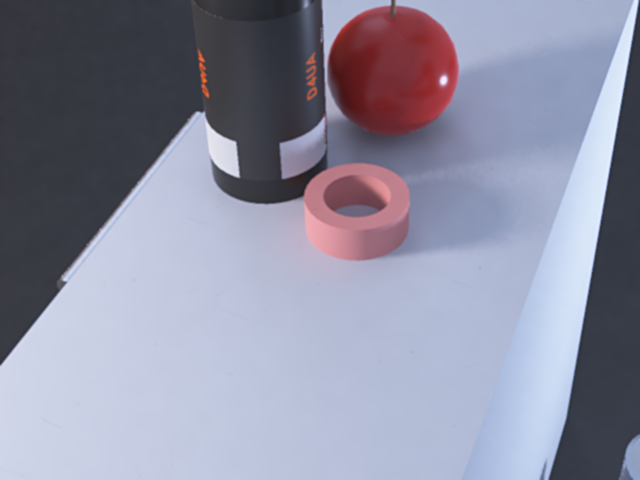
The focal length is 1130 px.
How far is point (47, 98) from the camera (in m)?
1.418
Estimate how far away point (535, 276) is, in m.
0.519
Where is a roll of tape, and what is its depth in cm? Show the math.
Location: (357, 231)
Edges: (305, 212), (408, 212)
Apparent size = 408 − 305 = 103 px
True size ≈ 4.8 cm
Depth = focal length × true size / apparent size = 1130 × 4.8 / 103 = 52.7 cm
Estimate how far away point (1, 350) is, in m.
1.092
